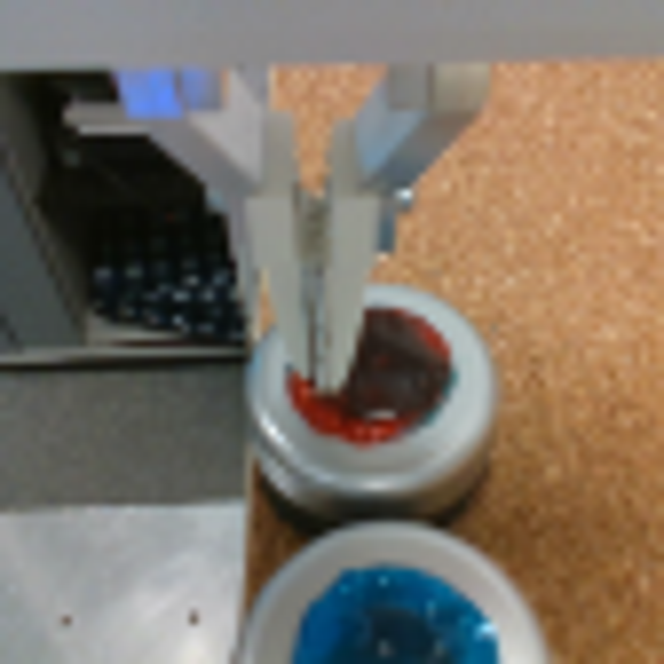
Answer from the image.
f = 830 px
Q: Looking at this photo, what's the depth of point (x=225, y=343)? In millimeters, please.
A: 1868 millimeters
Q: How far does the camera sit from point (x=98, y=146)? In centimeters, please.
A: 158.1 centimeters
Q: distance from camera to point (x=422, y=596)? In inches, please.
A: 6.9 inches
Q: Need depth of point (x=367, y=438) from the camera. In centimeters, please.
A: 20.9 centimeters
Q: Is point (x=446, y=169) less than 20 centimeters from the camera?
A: No
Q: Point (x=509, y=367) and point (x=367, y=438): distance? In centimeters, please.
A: 7.4 centimeters
